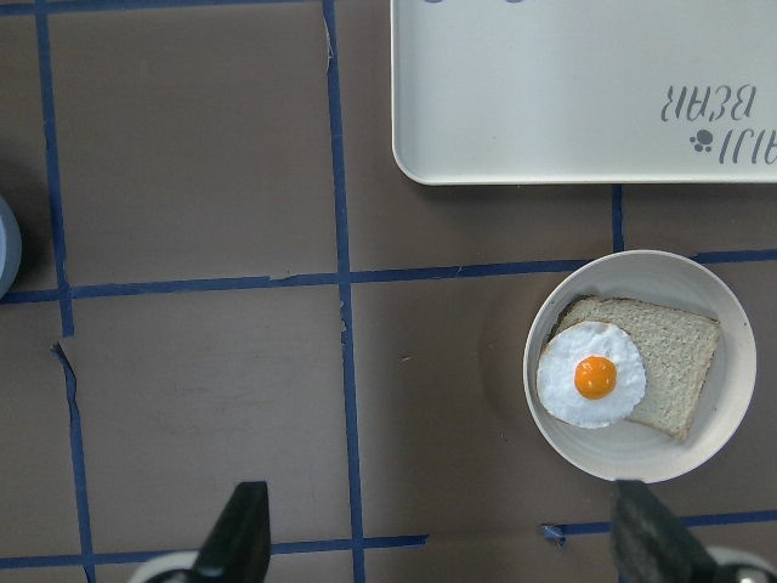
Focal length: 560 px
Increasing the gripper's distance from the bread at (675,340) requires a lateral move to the left.
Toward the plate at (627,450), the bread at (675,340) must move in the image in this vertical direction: down.
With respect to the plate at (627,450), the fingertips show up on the left side of the frame.
